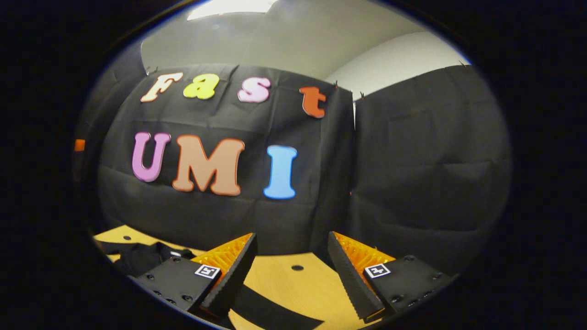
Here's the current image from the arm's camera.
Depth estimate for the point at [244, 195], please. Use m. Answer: 0.689
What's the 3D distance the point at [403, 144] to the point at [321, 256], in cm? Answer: 89.0
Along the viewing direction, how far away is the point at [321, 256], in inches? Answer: 31.0
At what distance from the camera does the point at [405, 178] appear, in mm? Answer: 622
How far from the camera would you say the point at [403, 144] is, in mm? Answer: 657
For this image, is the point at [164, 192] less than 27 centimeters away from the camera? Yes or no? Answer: no
